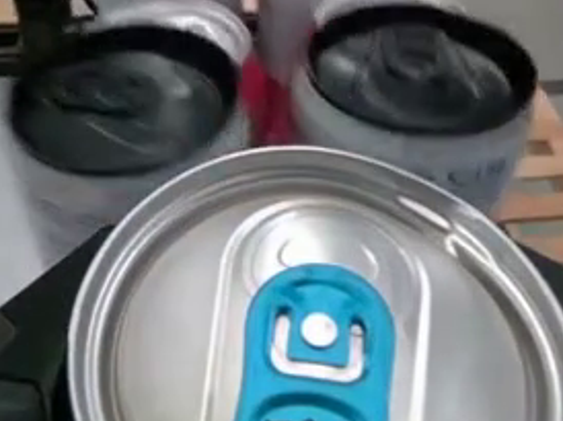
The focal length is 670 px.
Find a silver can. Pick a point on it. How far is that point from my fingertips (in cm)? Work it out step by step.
Where the fingertips would meet: at (287, 269), depth ~ 10.9 cm
Silver can: at (416, 81), depth ~ 15.6 cm
Forward = object depth - fingertip depth = 15.6 - 10.9 = 4.7 cm
Right of the fingertips ~ 3.5 cm
Down from the fingertips ~ -3.6 cm
Distance = sqrt(forward**2 + right**2 + down**2) = sqrt(4.7**2 + 3.5**2 + (-3.6)**2) = 6.9 cm
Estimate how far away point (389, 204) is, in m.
0.09
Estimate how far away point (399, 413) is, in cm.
6.9
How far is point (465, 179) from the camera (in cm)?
14.6
